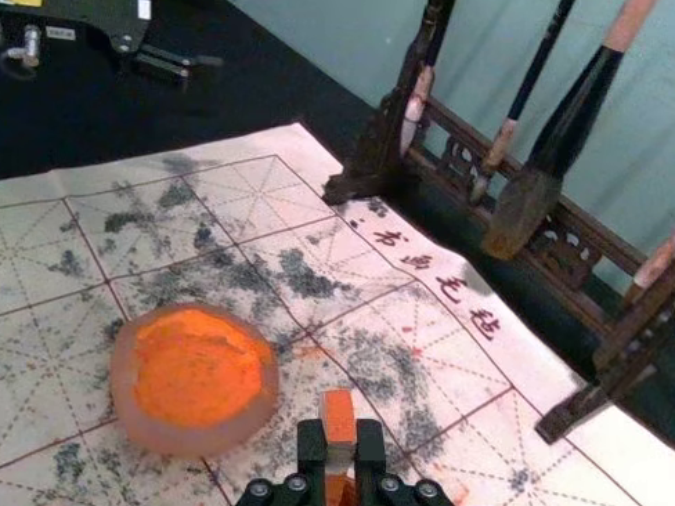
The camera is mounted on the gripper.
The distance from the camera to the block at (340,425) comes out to 14.8 cm.
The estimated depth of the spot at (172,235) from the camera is 40.8 cm.
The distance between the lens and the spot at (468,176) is 40.7 cm.
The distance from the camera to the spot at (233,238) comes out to 41.8 cm.
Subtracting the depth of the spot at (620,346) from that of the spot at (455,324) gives 6.5 cm.
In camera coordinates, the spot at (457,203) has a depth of 41.1 cm.
